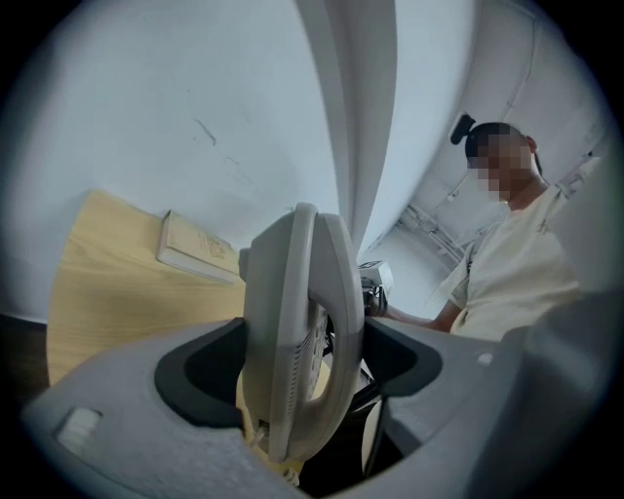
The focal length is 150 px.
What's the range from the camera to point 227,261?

38.0 centimeters

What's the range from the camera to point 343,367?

6.1 centimeters

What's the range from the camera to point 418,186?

190.1 centimeters

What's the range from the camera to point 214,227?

43.4 centimeters

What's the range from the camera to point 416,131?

54.6 centimeters

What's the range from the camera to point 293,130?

38.4 centimeters

